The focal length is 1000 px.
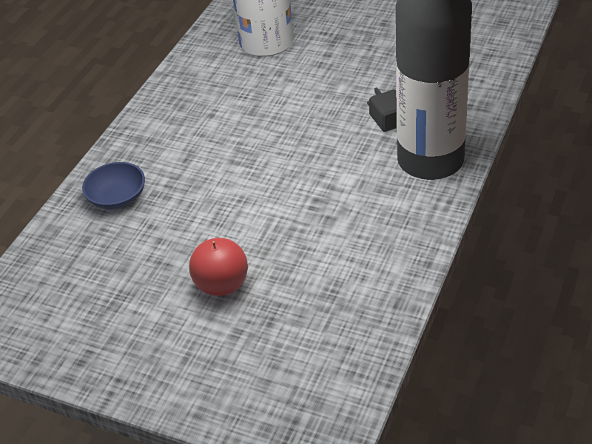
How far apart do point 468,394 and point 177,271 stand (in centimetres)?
80.1

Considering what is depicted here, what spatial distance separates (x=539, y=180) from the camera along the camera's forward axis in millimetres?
2195

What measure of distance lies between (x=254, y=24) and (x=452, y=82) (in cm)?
39.3

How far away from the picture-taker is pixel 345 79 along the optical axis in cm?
144.9

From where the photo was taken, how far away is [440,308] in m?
1.96

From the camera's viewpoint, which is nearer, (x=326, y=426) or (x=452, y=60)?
(x=326, y=426)

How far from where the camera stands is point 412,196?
1.26 meters

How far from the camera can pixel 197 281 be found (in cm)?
114.1

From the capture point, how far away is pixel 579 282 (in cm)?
197.8

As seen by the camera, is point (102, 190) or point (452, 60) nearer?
point (452, 60)

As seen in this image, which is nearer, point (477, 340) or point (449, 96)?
point (449, 96)

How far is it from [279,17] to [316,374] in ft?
1.98

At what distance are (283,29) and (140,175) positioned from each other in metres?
0.34

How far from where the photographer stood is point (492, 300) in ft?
6.44

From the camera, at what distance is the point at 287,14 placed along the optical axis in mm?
1473

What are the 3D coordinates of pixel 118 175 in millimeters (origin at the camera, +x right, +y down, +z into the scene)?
(-236, -62, 1323)

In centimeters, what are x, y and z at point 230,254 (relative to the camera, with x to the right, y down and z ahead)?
(-7.5, 3.8, 113.7)
